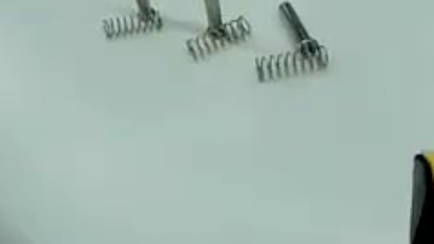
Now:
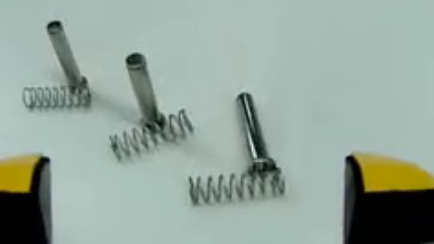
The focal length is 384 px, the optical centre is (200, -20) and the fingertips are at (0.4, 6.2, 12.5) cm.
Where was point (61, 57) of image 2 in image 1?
out of view
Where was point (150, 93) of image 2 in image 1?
[216, 4]
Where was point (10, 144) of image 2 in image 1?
[95, 65]
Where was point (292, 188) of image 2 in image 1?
[332, 63]
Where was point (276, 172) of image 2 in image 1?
[320, 49]
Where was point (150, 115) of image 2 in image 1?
[215, 23]
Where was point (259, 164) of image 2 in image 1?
[306, 44]
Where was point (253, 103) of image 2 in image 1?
[293, 9]
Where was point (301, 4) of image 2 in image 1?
out of view
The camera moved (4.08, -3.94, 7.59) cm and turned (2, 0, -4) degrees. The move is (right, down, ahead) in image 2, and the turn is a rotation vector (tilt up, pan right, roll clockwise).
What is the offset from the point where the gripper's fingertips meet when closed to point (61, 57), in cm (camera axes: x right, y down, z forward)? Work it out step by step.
Same point in image 1: out of view, so can't triangulate
Estimated depth ≈ 25.2 cm
Right of the camera ≈ -9.7 cm
Down from the camera ≈ 5.4 cm
Offset = (right, down, depth) - fingertips = (-9.7, 5.4, 25.2) - (0.4, 6.2, 12.5) = (-10.1, -0.8, 12.7) cm
Is that point where the fingertips would close? no
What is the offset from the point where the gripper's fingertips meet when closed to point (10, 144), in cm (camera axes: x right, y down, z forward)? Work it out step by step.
Same point in image 1: (95, 65)
Lens distortion: too large to triangulate
Estimated depth ≈ 22.4 cm
Right of the camera ≈ -13.1 cm
Down from the camera ≈ 11.4 cm
Offset = (right, down, depth) - fingertips = (-13.1, 11.4, 22.4) - (0.4, 6.2, 12.5) = (-13.5, 5.2, 9.9) cm
Is that point where the fingertips would close? no
